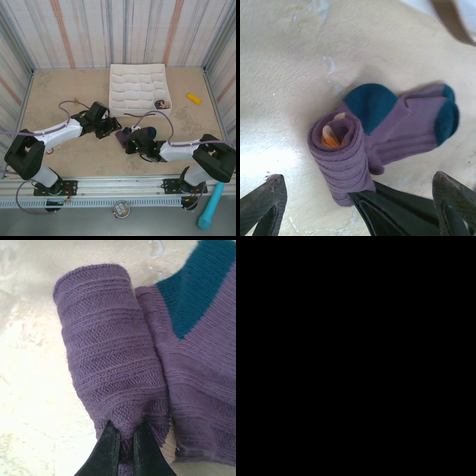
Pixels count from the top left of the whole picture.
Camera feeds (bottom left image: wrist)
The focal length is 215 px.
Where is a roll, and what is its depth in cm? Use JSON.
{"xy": [108, 352], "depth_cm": 8.6}
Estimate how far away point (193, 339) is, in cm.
9.9
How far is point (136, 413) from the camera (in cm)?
7.9
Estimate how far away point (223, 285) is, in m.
0.093
